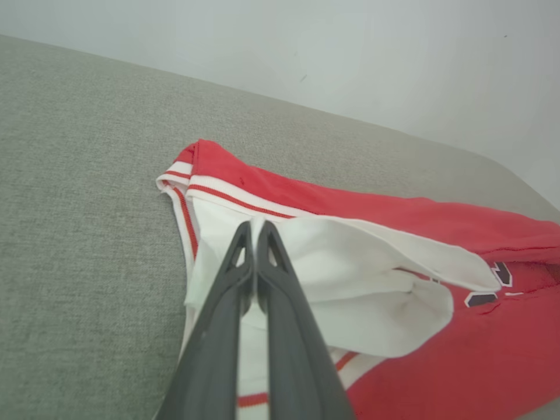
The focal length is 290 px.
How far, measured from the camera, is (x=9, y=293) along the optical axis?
0.11 m

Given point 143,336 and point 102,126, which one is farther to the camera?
point 102,126

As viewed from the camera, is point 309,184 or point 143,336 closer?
point 143,336

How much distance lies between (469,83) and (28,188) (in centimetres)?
81.2

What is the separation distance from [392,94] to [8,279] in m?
0.70

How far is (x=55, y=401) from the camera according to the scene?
0.09 metres

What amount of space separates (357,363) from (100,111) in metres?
0.25

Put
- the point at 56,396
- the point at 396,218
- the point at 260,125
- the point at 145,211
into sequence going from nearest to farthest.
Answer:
1. the point at 56,396
2. the point at 145,211
3. the point at 396,218
4. the point at 260,125

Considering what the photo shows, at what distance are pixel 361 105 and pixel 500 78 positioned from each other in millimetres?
333

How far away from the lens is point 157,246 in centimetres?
14.9

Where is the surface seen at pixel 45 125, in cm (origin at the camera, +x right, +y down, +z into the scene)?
(-16.1, -5.9, 17.7)

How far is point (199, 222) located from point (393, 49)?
0.59 m

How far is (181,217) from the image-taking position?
16.5 cm

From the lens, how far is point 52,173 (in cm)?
15.2

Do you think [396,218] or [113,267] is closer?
[113,267]

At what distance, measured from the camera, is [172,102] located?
0.27m

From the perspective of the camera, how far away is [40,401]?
9.0 centimetres

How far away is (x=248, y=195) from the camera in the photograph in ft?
0.61

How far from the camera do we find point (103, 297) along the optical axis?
12.1 cm

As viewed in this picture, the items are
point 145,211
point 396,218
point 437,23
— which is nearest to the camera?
point 145,211

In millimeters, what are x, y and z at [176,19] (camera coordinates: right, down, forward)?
(-167, -308, 443)

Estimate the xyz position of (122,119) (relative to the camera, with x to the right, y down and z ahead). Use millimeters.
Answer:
(-126, -73, 214)

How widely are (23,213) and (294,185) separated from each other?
0.17m
